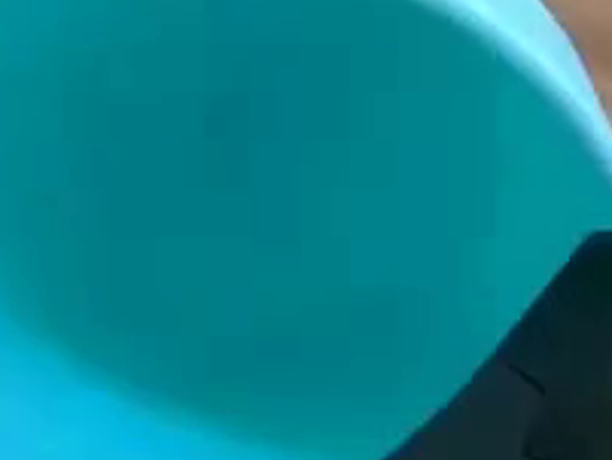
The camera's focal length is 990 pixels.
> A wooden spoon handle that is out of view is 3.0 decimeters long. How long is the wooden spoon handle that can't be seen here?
The wooden spoon handle is 3.0 decimeters long.
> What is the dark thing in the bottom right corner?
Probably part of the gripper
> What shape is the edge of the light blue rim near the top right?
Curved, like an arc
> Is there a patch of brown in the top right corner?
Yes, there is
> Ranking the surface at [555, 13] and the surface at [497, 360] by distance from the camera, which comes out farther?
the surface at [555, 13]
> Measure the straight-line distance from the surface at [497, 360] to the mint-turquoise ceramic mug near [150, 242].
7.7 centimetres
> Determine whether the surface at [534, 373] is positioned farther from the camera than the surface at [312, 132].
no
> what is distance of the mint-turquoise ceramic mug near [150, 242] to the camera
14.2 centimetres
